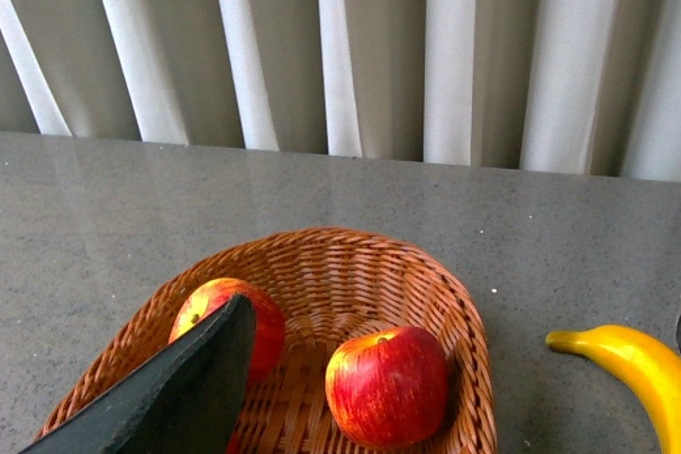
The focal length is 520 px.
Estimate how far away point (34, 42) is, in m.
0.658
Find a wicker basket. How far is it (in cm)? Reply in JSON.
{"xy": [343, 284], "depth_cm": 43.4}
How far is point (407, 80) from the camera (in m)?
0.665
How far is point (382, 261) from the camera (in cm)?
41.7
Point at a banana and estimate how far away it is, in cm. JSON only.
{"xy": [628, 352], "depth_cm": 38.0}
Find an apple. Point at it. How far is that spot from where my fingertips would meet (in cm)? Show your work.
Where the fingertips would meet: pixel (459, 313), depth ~ 10.2 cm
Apple: pixel (386, 378), depth ~ 28.4 cm
Ahead = object depth - fingertip depth = 28.4 - 10.2 = 18.2 cm
Right of the fingertips ~ -2.4 cm
Down from the fingertips ~ 7.4 cm
Total distance = sqrt(ahead**2 + right**2 + down**2) = sqrt(18.2**2 + (-2.4)**2 + 7.4**2) = 19.8 cm
